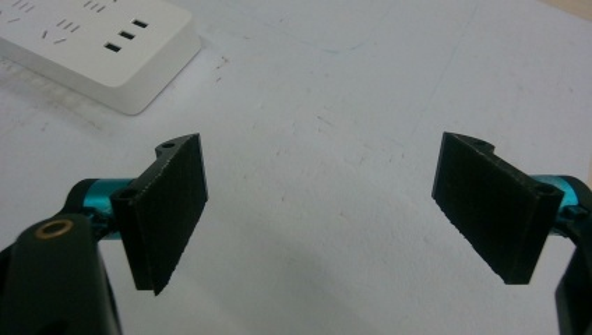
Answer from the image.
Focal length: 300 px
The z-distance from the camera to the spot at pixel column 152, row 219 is 7.6 centimetres.
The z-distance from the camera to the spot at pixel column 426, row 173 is 20.6 centimetres.
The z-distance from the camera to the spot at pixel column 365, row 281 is 17.1 centimetres.
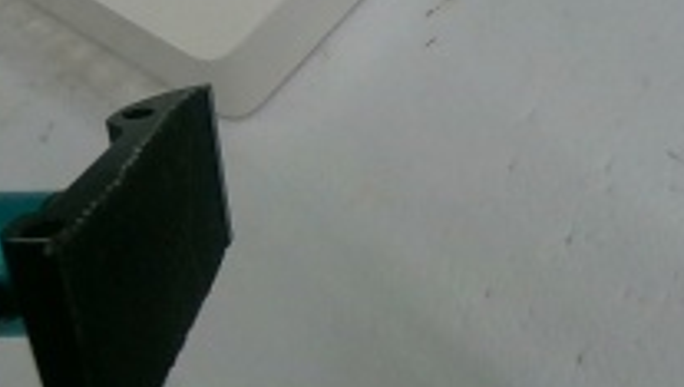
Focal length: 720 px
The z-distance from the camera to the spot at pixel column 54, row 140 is 23.2 centimetres.
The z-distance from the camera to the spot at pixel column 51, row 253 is 7.3 centimetres.
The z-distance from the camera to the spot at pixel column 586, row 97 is 21.6 centimetres.
